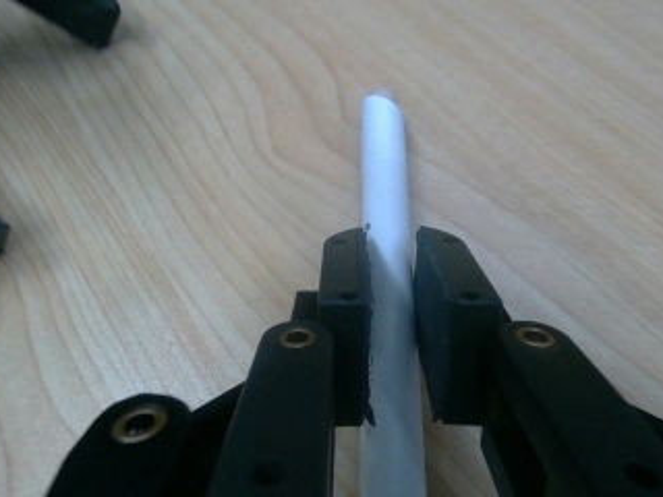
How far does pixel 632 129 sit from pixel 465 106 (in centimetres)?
5.1

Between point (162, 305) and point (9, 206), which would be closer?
point (162, 305)

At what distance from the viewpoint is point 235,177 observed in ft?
0.460

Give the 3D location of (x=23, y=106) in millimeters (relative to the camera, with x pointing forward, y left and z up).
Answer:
(167, 112, 52)

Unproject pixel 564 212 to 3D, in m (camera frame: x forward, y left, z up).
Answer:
(0.122, -0.064, 0.010)

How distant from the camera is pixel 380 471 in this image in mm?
77

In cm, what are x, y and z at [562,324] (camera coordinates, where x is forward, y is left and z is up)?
(10.7, -5.6, -1.8)

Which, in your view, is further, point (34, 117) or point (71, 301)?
point (34, 117)

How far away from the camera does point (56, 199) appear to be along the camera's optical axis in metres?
0.143

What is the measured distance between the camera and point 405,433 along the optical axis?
0.079 metres

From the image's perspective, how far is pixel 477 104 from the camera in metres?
0.144

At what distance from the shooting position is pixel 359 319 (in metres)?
0.072

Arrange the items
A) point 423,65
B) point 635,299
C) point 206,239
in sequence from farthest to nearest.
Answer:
point 423,65, point 206,239, point 635,299

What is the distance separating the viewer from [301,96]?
154mm

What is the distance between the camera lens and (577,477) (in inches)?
1.78

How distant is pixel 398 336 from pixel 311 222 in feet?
0.172

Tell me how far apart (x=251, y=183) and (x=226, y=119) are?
0.030m

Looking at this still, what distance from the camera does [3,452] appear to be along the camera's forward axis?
0.352 ft

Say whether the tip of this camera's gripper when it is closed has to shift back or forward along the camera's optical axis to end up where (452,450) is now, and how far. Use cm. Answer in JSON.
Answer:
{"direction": "back", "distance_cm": 1.7}

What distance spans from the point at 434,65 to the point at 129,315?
126mm

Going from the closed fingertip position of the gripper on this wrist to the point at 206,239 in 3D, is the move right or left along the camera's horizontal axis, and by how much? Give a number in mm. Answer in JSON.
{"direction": "left", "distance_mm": 48}

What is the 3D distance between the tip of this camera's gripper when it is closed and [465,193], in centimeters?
3.8

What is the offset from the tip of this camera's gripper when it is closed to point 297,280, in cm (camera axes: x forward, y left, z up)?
(0.9, 2.1, -0.2)

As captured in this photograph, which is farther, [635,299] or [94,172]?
[94,172]

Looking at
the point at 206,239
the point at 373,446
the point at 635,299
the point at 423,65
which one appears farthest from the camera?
the point at 423,65

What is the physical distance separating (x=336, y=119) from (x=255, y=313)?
0.229ft

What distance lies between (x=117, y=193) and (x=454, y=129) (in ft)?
0.353
